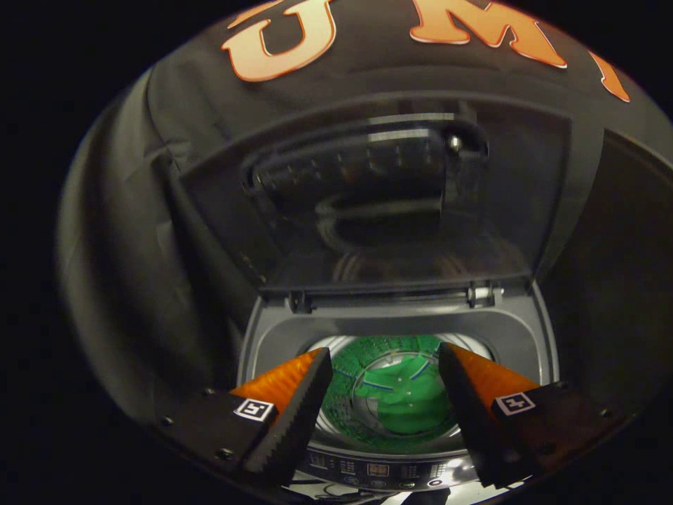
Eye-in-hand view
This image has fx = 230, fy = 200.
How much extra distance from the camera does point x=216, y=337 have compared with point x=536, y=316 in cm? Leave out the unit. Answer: 48.5
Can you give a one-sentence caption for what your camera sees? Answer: A gripper's two orange-and-black fingers reach toward an open top-loading washing machine in front of dark fabric with orange lettering.
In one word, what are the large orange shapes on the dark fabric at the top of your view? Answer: Letters
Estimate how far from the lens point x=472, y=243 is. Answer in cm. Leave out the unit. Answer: 20.4
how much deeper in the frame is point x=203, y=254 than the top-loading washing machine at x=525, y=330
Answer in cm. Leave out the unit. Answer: 51.1
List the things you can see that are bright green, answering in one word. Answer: Drum
